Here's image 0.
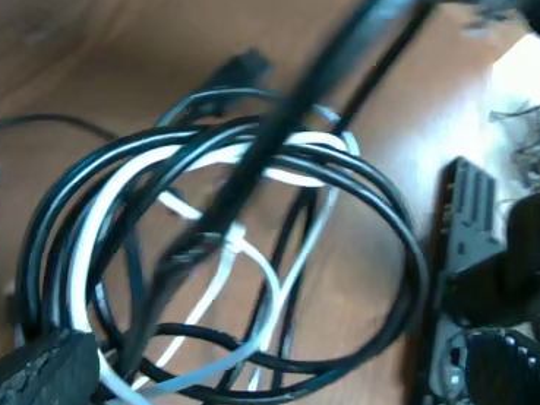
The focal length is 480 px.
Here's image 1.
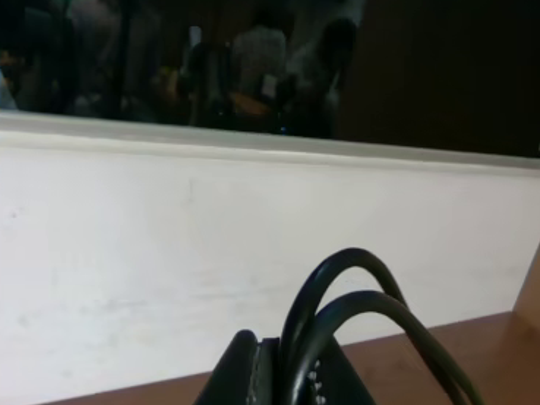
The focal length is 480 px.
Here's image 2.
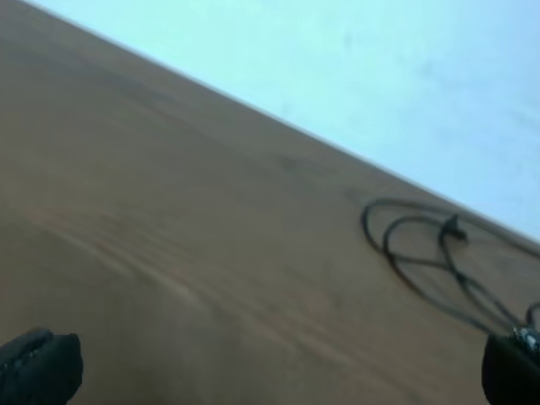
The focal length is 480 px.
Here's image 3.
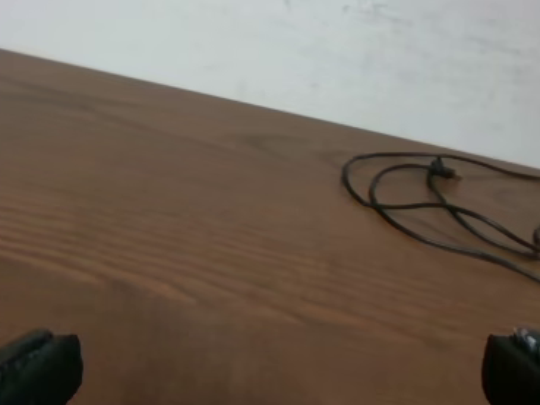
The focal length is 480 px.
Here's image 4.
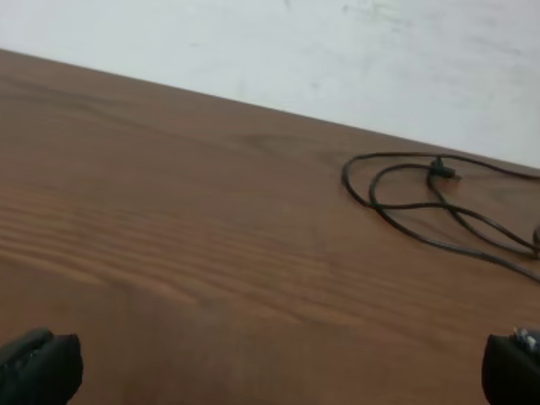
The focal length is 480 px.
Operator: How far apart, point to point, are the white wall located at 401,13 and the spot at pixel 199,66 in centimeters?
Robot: Roughly 25.1 cm in a straight line.
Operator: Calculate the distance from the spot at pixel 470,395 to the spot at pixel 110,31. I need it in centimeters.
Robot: They're about 54.2 cm apart.
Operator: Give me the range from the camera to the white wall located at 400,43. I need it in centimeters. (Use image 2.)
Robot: It's about 56.0 cm away.
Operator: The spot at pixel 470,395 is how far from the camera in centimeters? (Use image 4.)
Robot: About 30.3 cm from the camera.
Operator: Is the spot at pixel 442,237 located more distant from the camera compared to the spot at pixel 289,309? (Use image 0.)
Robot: Yes.
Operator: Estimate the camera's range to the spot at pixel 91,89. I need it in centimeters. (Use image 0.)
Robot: 41.3 cm.
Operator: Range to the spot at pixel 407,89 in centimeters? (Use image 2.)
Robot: 58.6 cm or so.
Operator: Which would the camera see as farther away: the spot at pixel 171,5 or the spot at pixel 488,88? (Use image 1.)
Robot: The spot at pixel 488,88 is further away.
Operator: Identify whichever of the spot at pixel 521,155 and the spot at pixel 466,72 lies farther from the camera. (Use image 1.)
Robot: That would be the spot at pixel 521,155.
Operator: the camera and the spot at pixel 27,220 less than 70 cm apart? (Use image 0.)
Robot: Yes.
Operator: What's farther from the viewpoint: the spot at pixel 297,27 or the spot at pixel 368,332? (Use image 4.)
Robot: The spot at pixel 297,27.
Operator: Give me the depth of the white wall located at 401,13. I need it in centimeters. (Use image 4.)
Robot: 53.9 cm or so.
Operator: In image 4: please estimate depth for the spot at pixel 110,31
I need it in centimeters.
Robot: Somewhere near 58.1 cm.
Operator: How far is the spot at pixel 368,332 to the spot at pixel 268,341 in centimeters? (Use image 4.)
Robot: Approximately 7.3 cm.
